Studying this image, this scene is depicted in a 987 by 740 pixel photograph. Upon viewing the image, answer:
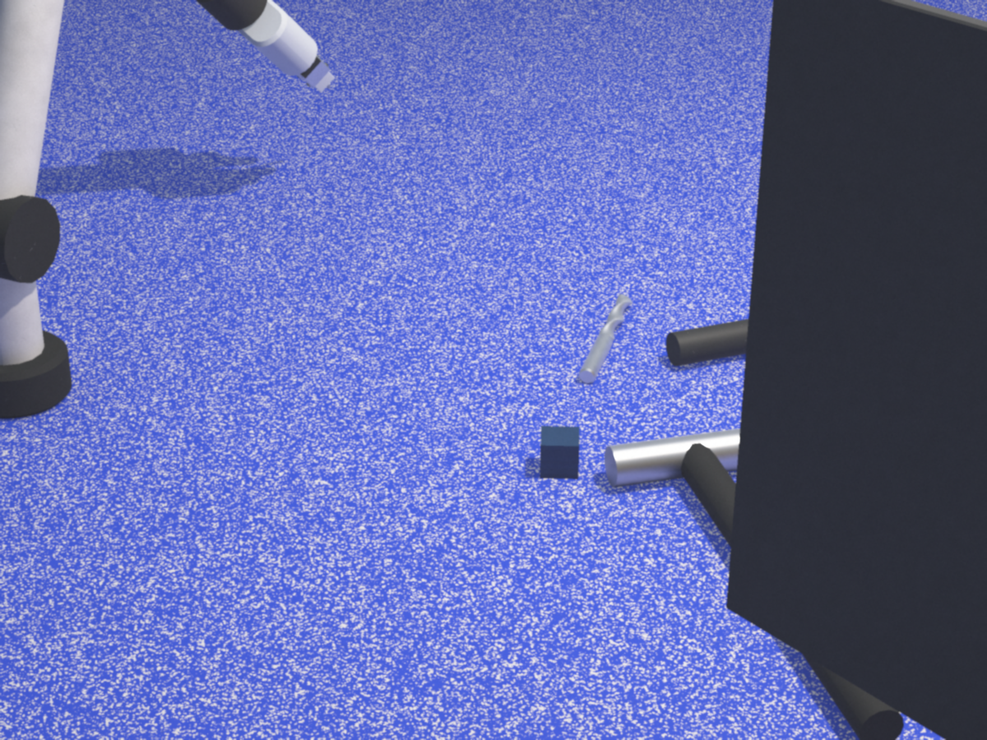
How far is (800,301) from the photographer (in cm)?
81.5

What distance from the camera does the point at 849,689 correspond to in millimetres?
968

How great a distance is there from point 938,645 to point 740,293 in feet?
2.11

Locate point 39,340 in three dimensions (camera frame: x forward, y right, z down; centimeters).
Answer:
(126.4, -30.9, -2.0)

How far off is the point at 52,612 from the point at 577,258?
0.58 m

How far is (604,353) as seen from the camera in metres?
1.33

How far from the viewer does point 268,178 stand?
1634 mm

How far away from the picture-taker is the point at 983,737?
81.3 cm

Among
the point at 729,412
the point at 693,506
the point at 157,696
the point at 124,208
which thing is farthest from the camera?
the point at 124,208

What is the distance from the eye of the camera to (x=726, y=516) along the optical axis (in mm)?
1116

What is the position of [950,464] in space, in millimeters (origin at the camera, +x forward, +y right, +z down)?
(778, 192, 40)

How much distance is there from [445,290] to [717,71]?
577mm

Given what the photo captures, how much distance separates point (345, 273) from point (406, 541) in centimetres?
38.6

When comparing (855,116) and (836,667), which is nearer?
(855,116)

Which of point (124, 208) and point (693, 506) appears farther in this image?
point (124, 208)

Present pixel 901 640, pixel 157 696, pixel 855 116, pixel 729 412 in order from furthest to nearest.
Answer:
pixel 729 412, pixel 157 696, pixel 901 640, pixel 855 116

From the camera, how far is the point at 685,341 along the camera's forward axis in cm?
131.4

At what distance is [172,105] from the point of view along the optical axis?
70.71 inches

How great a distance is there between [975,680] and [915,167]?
229 millimetres

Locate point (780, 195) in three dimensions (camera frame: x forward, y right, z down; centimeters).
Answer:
(80.5, 12.4, -7.6)

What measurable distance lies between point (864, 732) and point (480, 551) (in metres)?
0.27

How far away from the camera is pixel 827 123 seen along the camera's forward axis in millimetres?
772
